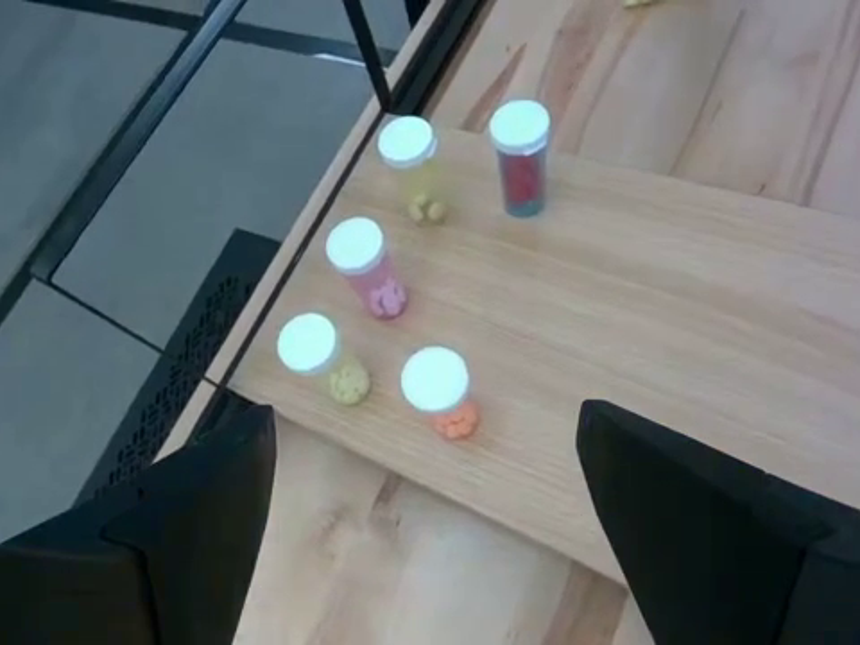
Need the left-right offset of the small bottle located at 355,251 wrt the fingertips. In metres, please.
Left: 0.018 metres.

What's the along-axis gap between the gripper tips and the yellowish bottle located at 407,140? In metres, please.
0.193 metres.

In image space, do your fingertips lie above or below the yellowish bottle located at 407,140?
Below.

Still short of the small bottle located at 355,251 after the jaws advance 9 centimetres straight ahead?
Yes.

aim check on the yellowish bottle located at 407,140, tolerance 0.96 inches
No.

